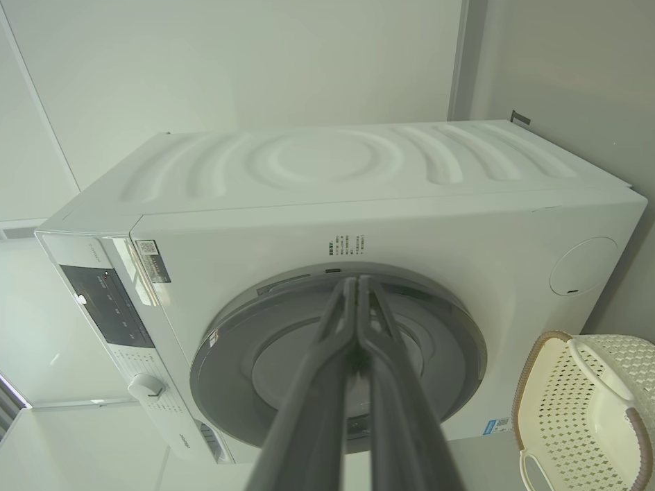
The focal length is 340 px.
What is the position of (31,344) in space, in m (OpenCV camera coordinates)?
(-1.128, 0.378, 1.379)

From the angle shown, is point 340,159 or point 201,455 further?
point 201,455

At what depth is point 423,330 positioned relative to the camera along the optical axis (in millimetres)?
480

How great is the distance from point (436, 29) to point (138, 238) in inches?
32.54

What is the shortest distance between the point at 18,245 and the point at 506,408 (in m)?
1.453

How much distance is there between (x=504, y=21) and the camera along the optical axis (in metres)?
0.767

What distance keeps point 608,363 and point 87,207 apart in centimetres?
69.2

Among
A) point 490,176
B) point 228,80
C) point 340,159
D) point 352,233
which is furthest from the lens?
point 228,80

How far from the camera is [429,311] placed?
443mm

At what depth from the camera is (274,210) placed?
1.421 feet

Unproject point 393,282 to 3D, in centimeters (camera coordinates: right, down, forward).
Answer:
(8.1, 4.6, 41.6)

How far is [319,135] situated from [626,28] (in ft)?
1.685

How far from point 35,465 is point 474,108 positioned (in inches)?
81.46

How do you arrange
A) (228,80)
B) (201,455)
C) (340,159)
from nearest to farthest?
(340,159) → (201,455) → (228,80)

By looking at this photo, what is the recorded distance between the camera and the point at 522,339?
1.788 ft

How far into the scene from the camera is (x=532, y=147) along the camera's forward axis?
0.597 metres

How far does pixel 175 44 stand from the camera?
2.772ft

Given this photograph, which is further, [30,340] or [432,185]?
[30,340]

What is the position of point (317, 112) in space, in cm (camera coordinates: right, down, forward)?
(-2.7, -35.9, 92.5)

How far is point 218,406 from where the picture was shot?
55.3cm

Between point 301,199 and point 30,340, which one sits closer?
point 301,199

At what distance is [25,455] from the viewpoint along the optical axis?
1.431m

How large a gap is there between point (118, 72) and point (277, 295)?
2.632ft
